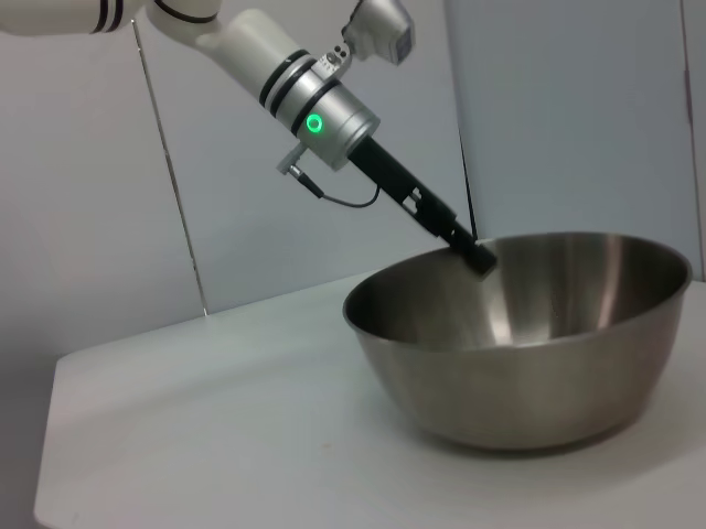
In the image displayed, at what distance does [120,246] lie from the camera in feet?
2.752

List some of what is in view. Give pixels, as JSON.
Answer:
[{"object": "bowl", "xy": [530, 343]}]

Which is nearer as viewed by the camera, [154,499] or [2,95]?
[154,499]

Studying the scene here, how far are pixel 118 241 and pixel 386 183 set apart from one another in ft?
1.475

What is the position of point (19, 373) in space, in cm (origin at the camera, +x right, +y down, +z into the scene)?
(-42.2, 13.3, 83.4)

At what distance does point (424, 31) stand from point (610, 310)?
533 millimetres

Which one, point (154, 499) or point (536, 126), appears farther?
point (536, 126)

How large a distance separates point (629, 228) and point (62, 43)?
2.174 feet

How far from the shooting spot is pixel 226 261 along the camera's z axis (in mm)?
885

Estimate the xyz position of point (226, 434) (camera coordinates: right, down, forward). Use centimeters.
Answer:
(-10.5, 13.3, 52.9)

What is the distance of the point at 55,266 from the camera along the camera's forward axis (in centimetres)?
82.0

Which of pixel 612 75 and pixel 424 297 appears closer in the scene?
pixel 424 297

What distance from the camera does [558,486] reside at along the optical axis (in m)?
0.386

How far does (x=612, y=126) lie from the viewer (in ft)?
2.272

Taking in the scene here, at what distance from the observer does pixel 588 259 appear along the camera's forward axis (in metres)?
0.524

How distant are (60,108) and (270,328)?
354 mm

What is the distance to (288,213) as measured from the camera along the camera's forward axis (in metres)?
0.896

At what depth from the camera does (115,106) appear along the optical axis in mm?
800
